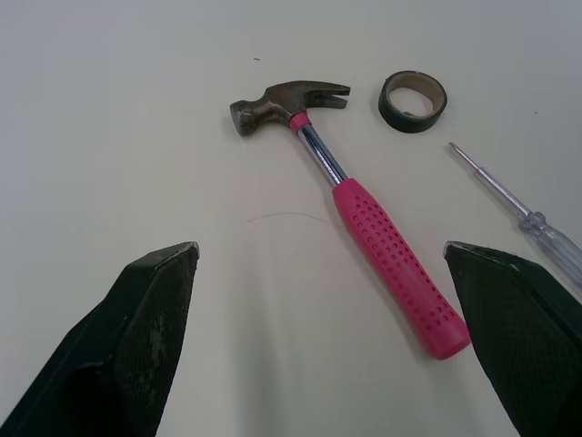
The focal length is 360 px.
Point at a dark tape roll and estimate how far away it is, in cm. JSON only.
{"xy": [405, 122], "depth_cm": 22.1}
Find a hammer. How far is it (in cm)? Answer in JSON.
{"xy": [284, 104], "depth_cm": 21.5}
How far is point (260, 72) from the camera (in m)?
0.250
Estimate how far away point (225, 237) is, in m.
0.201
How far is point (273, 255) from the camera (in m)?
0.197
